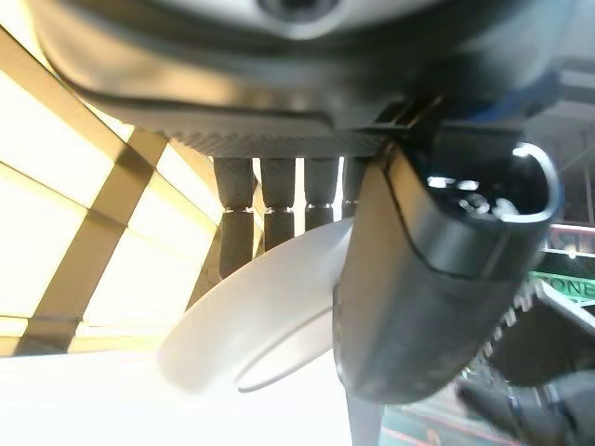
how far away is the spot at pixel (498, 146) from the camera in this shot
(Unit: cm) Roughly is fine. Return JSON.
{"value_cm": 5}
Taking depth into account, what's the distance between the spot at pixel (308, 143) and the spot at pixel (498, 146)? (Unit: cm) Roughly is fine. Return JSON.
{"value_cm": 4}
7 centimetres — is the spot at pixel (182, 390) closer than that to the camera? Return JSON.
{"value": false}
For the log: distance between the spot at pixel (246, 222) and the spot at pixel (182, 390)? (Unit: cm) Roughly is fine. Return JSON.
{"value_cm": 7}
